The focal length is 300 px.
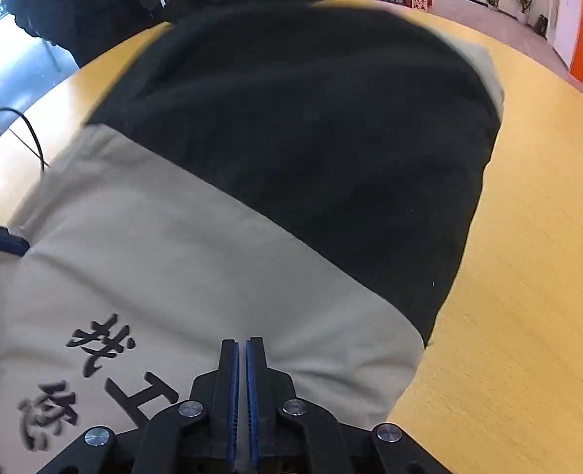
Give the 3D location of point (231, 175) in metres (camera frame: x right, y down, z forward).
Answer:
(-0.027, -0.029, 0.135)

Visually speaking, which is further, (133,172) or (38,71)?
(38,71)

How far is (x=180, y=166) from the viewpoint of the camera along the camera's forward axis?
0.140 m

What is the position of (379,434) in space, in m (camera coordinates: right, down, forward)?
(0.024, 0.048, 0.062)

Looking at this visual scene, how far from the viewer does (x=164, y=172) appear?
0.459 ft

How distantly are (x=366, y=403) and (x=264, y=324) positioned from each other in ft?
0.169

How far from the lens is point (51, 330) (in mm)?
105

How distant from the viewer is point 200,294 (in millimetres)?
117

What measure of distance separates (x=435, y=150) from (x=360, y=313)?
0.311ft

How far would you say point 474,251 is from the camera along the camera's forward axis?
0.179 m

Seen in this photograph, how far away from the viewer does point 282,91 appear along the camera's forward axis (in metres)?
0.143

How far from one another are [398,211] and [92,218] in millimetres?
151

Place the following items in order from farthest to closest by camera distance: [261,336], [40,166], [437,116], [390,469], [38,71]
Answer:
[38,71] → [40,166] → [437,116] → [261,336] → [390,469]

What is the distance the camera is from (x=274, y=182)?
0.132 metres

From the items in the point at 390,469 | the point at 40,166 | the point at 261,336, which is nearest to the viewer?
the point at 390,469

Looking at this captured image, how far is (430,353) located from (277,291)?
96 mm

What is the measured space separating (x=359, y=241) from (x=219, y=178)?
2.71 inches

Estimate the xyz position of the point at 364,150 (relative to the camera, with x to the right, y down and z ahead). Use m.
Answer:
(0.035, -0.041, 0.136)

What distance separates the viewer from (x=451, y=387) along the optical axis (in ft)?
0.440

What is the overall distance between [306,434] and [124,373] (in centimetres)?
8.2

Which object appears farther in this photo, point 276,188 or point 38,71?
point 38,71

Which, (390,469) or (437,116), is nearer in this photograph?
(390,469)

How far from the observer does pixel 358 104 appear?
0.142m
